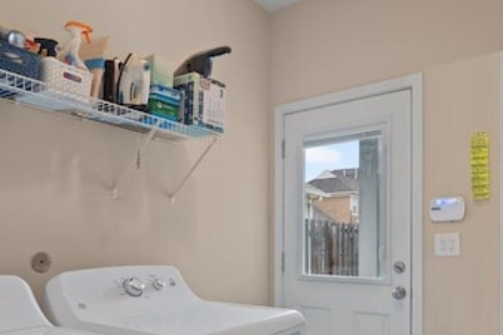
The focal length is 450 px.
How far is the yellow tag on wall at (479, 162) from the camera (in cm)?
220.5
